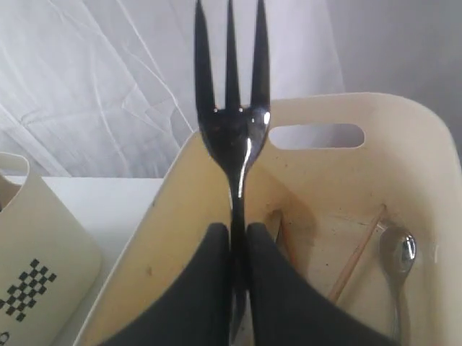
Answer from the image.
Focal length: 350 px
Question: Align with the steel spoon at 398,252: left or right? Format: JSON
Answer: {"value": "right"}

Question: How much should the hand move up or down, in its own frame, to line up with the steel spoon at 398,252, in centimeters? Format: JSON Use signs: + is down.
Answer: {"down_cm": 11.2}

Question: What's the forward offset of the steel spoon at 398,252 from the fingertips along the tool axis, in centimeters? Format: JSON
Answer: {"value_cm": 15.7}

